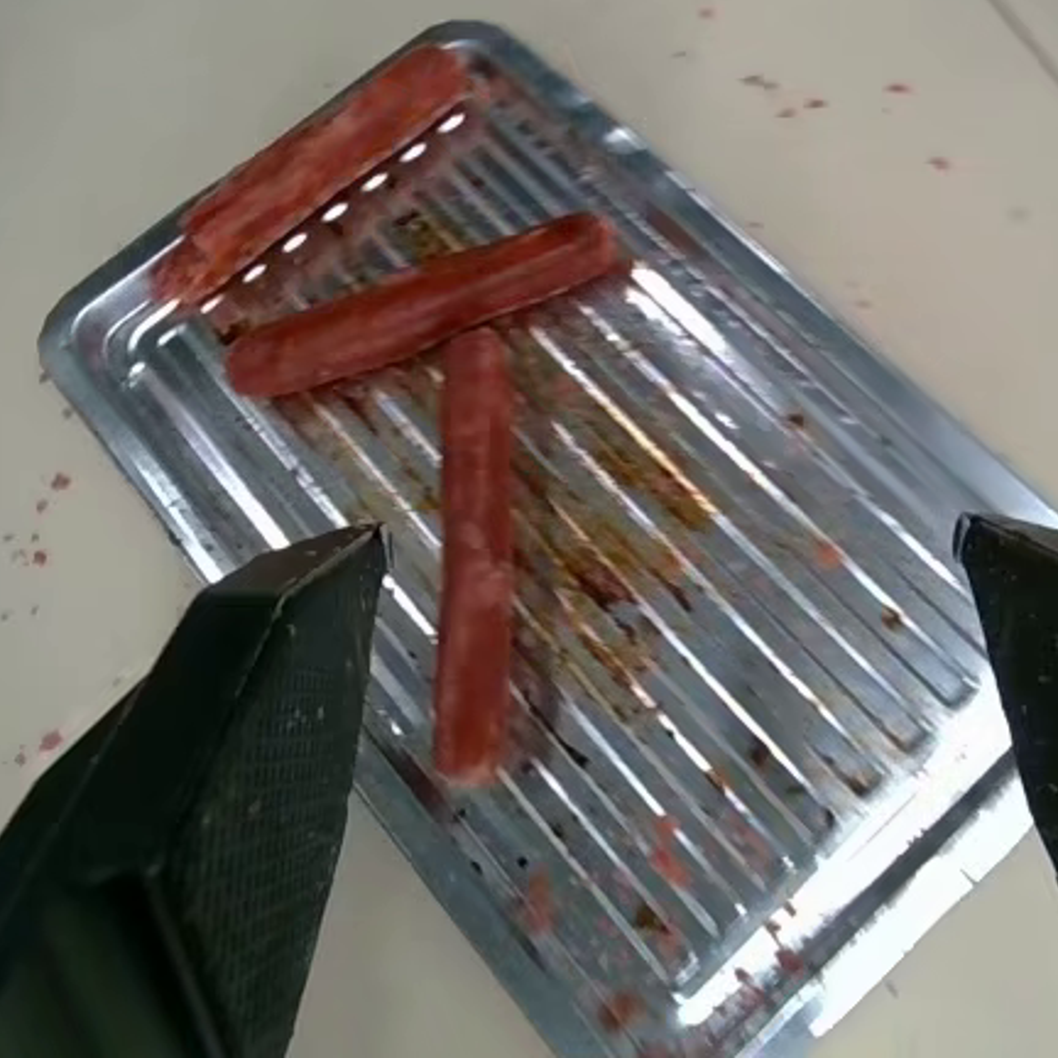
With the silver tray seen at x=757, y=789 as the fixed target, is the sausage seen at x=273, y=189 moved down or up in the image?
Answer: down
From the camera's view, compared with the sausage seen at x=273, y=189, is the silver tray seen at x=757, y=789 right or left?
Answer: right
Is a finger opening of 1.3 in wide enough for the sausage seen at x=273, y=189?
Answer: yes
